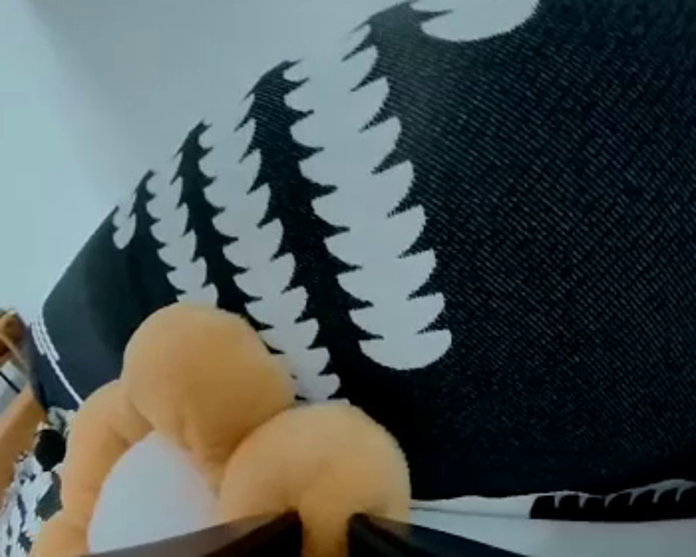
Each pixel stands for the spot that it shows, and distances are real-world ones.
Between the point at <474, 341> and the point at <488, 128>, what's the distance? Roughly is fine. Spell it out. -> Nine centimetres.
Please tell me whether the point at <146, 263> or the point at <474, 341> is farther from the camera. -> The point at <146, 263>.
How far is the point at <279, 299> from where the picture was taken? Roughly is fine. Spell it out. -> Seventeen centimetres.
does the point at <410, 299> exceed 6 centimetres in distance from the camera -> Yes.
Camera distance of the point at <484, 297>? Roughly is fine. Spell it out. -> Twelve centimetres.
